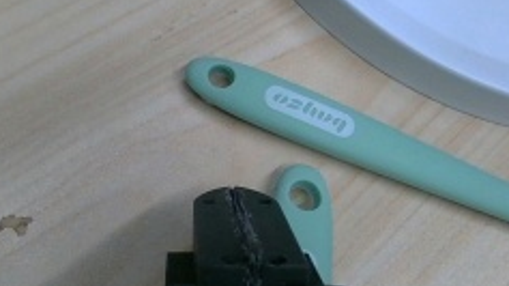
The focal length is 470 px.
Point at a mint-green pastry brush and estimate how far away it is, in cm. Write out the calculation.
Position in the image: (381, 143)
Edges: (409, 185), (427, 144)
Span in pixels = sqrt((427 - 409)^2 + (185 - 144)^2) = 45 px
Physical span ≈ 1.2 cm
Depth = focal length * physical span / span in pixels = 470 * 1.2 / 45 = 12.5 cm
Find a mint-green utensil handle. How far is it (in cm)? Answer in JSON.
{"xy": [306, 196], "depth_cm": 12.1}
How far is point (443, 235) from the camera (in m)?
0.123
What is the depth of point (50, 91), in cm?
12.1
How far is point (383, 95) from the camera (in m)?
0.134
